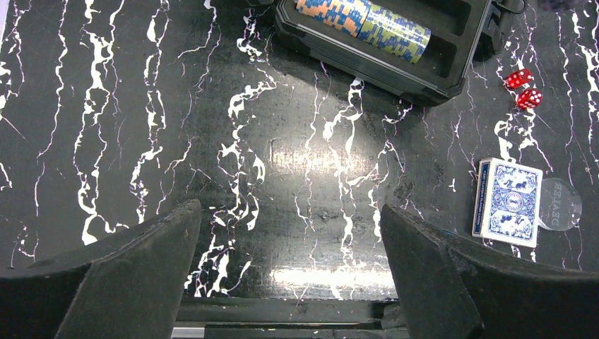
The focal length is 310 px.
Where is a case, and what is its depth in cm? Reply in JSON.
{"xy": [427, 82], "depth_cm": 31.0}
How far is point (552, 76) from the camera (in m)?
0.389
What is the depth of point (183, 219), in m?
0.125
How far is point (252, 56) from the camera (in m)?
0.347
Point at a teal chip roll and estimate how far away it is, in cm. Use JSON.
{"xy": [390, 32], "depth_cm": 29.6}
